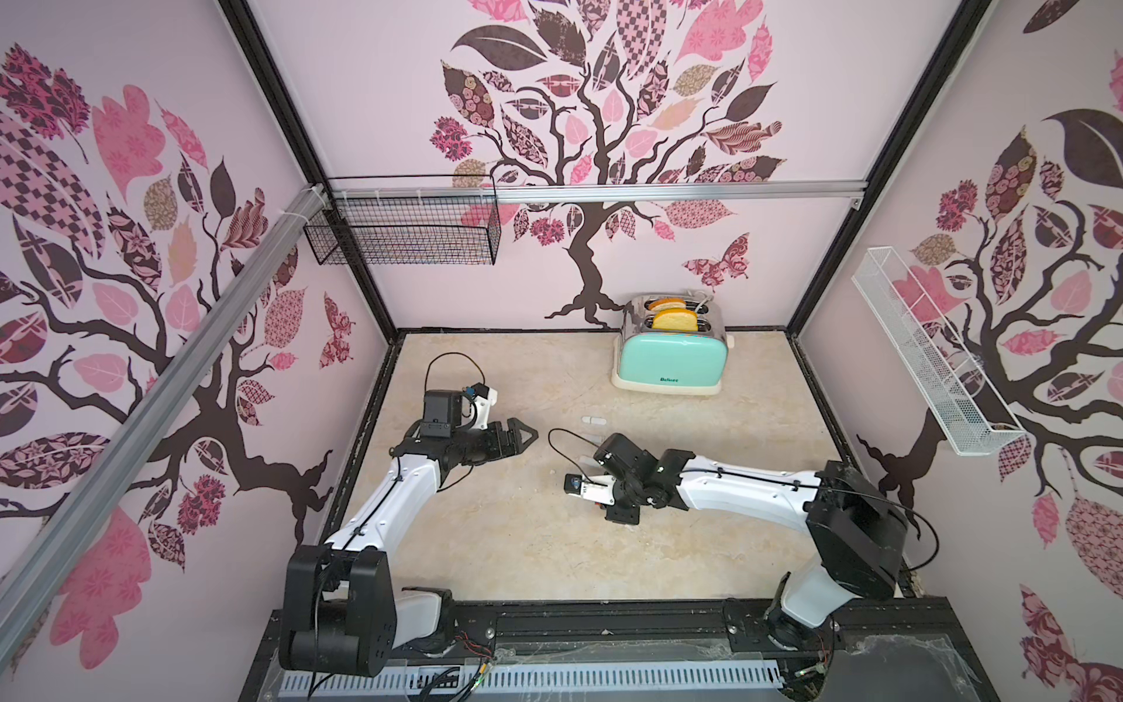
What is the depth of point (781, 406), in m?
1.066
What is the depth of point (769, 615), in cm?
67.7
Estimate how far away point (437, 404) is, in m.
0.680
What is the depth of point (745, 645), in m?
0.736
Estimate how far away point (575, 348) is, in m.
1.198
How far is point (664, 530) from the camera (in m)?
0.869
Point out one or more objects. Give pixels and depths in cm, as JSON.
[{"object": "mint green toaster", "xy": [666, 346], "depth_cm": 98.3}]
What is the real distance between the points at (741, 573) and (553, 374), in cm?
62.7
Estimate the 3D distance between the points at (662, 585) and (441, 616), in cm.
40.7
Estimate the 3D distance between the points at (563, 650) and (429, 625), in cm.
25.1
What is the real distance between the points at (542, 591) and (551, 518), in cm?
13.8
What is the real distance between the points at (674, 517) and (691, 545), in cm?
6.1
